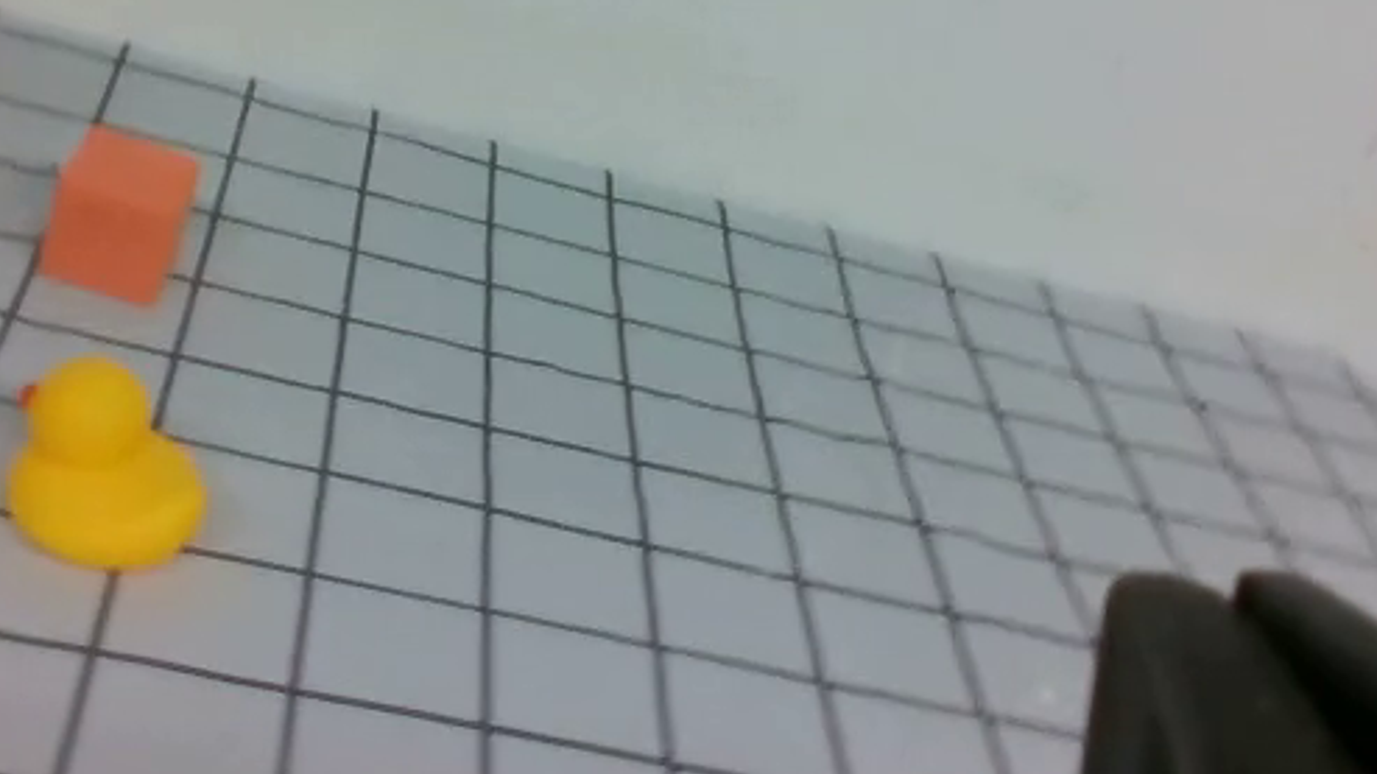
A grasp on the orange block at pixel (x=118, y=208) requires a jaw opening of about 40 mm.
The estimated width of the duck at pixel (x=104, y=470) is 43 mm.
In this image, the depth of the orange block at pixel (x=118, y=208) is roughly 525 mm.
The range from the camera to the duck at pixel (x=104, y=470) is 436 mm.
